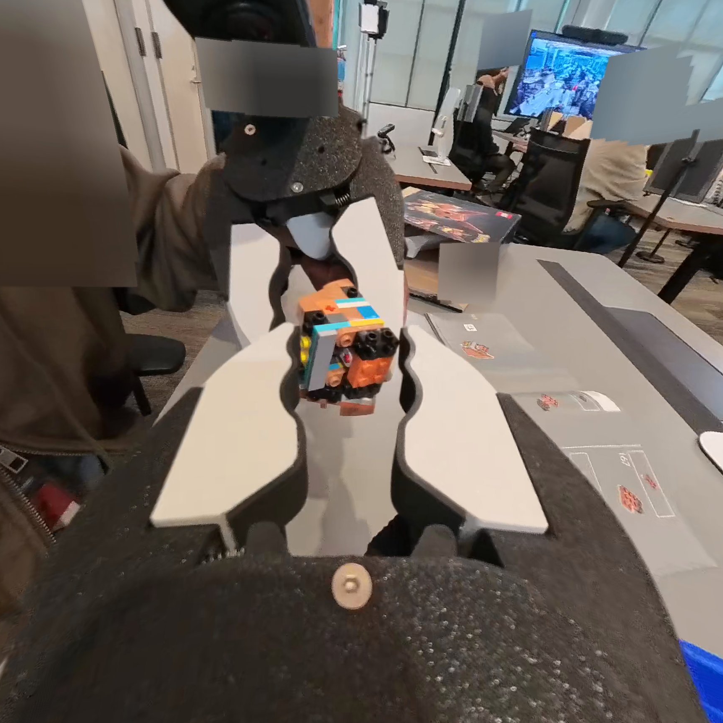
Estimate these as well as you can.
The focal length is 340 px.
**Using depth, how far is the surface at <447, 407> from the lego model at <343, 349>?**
64 mm.

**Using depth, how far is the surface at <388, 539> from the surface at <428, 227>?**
490 mm.

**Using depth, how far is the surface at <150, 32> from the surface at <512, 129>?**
3821 mm.

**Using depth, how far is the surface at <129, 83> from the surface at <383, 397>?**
3348 mm.

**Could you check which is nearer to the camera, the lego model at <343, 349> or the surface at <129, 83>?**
The lego model at <343, 349>.

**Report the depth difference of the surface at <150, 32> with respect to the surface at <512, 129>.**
-1701 mm.

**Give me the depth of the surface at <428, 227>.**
574 mm.

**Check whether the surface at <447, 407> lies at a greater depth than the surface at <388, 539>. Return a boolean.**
False

